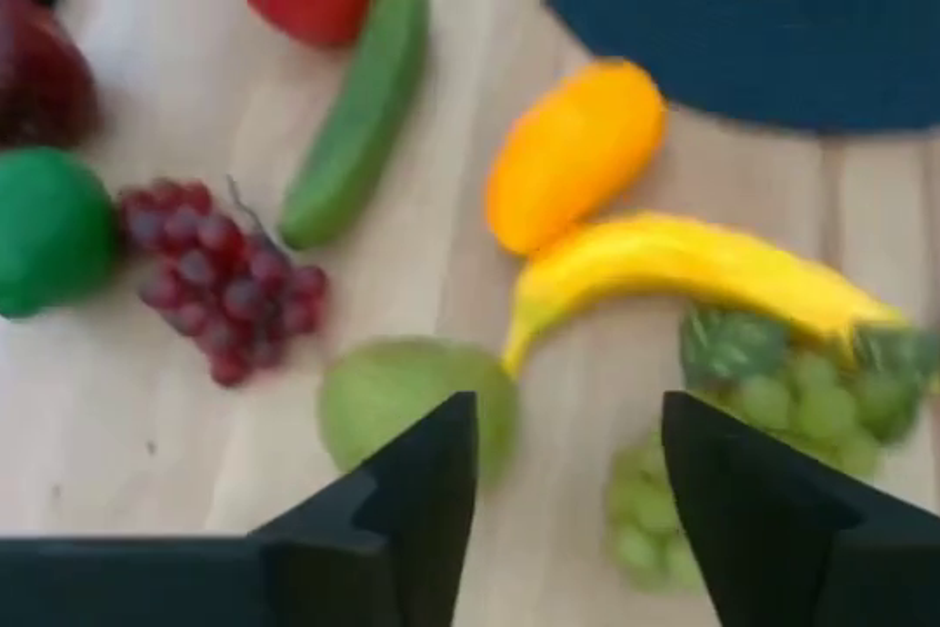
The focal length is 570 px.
[INFO] gripper aim correction toward the cucumber seen at x=331, y=190: left by 10 centimeters, up by 2 centimeters
[INFO] sideways alignment to the yellow banana seen at x=648, y=251: right by 5 centimeters
[INFO] approach-axis distance from fingertips to the cucumber seen at x=331, y=190: 19 centimeters
[INFO] forward reach from the jaw tips to the yellow banana seen at x=648, y=251: 15 centimeters
